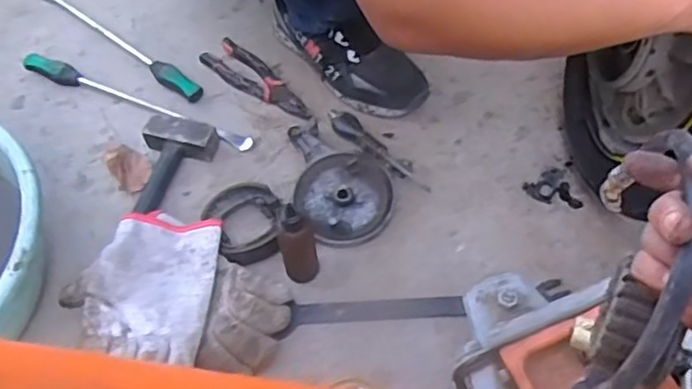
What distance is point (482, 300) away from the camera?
2.116 feet

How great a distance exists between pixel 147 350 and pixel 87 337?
0.065 m

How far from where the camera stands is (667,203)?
1.012ft

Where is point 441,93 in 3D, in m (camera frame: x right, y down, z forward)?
(0.131, -0.138, 0.896)

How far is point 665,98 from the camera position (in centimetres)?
63.9

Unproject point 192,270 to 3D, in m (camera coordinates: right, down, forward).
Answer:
(-0.172, 0.085, 0.734)

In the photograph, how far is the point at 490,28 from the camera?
56.8cm

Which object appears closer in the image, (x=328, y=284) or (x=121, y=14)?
(x=328, y=284)

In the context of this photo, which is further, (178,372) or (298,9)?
(298,9)

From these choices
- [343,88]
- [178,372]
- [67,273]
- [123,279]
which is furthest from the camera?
[343,88]

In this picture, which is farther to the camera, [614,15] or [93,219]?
[93,219]

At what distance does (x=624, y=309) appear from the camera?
0.361 meters

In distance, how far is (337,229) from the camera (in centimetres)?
77.6

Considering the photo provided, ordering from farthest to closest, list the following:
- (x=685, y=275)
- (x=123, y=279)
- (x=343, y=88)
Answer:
(x=343, y=88), (x=123, y=279), (x=685, y=275)

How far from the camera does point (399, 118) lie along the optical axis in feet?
2.848

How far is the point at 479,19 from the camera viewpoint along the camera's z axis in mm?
565

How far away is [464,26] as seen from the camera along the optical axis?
1.863 feet

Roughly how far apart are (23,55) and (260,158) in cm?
41.1

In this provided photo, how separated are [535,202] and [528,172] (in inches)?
1.82

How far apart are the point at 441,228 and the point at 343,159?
14.8cm

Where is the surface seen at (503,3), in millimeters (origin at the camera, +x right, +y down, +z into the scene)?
(134, -162, 559)

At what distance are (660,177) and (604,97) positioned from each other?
1.490ft

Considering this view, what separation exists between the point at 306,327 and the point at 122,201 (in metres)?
0.286
